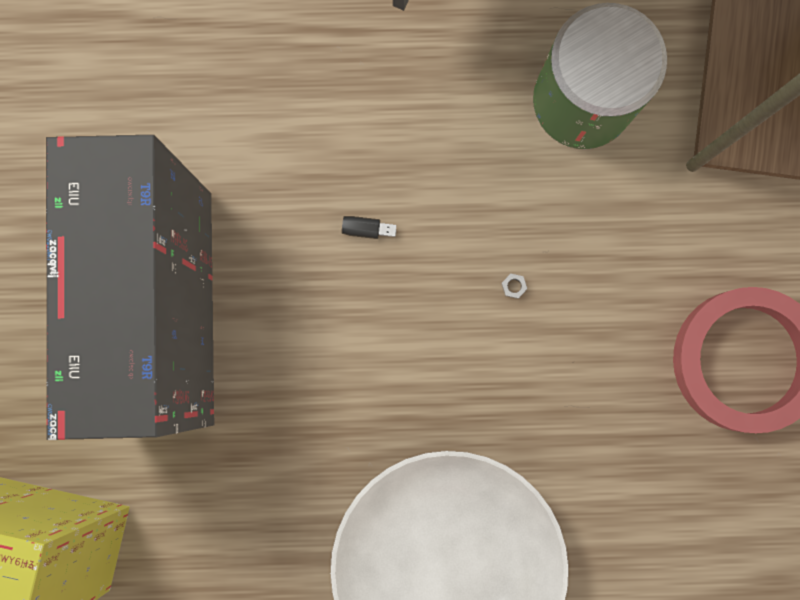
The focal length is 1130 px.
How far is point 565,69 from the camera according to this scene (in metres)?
0.720

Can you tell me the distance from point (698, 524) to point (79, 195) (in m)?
0.482

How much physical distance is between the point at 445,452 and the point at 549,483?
9.0cm

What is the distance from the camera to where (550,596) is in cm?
77.3

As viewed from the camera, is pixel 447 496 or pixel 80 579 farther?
pixel 447 496

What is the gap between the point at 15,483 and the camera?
795 mm

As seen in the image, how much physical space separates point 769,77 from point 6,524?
59.8 cm

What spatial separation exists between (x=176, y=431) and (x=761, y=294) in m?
0.414

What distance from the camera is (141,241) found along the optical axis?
0.626 m

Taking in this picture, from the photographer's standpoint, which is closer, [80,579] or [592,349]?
[80,579]

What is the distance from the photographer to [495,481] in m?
0.786

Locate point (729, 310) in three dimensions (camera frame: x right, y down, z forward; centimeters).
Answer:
(23.1, 0.7, 79.4)

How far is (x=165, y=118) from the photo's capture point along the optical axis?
2.720 ft

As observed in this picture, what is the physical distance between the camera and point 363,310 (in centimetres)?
81.8

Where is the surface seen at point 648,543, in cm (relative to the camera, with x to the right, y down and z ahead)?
(17.7, 17.4, 80.6)

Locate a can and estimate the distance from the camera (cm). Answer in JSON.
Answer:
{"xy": [599, 75], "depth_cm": 72.0}

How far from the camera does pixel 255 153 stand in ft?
2.713

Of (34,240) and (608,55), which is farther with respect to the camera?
(34,240)
